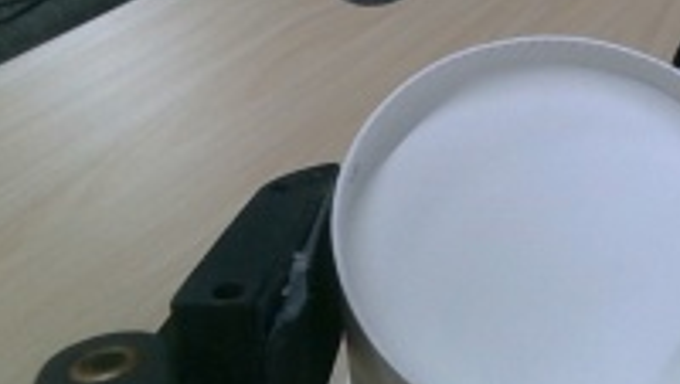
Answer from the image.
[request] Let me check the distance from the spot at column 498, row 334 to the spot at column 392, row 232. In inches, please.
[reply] About 0.7in
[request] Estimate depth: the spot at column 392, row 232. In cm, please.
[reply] About 8.7cm
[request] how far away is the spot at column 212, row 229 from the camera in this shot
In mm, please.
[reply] About 336mm
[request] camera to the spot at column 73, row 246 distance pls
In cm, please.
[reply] About 33.6cm
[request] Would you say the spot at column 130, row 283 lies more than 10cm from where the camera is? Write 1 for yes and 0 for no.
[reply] 1
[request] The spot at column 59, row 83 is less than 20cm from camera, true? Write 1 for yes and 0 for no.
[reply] 0
